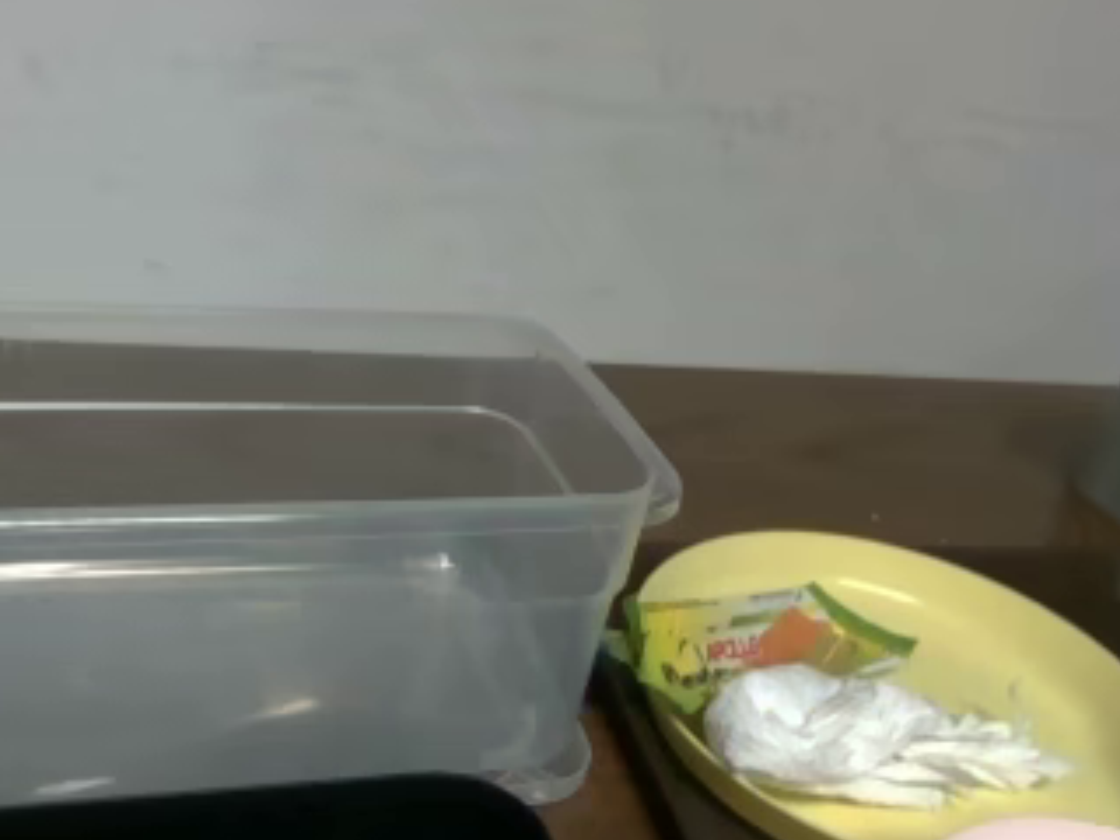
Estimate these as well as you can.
Prompt: How far away from the viewer does the white scrap located at (838, 736) sit?
A) 13.4in
B) 25.7in
Response: A

Prompt: Would the white scrap located at (838, 736) go between two walls 2.5in apart?
A) No
B) Yes
Response: B

